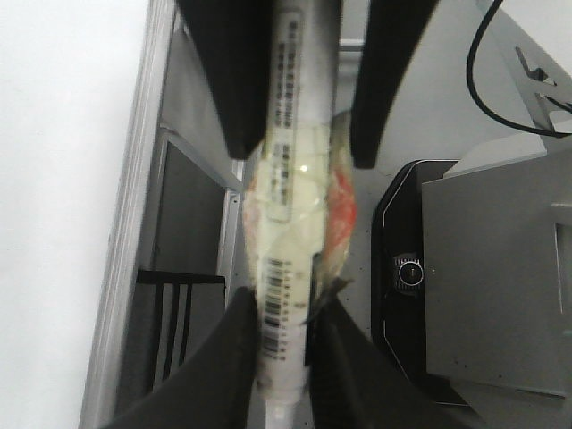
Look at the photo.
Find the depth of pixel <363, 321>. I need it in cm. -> Roughly 105.3 centimeters
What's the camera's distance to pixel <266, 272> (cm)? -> Roughly 9.9 centimeters
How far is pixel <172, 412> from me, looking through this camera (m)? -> Roughly 0.063 meters
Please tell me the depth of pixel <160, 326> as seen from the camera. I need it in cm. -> Roughly 41.8 centimeters
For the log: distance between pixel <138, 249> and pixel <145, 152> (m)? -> Roughly 0.065 meters
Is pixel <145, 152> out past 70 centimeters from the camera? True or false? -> False
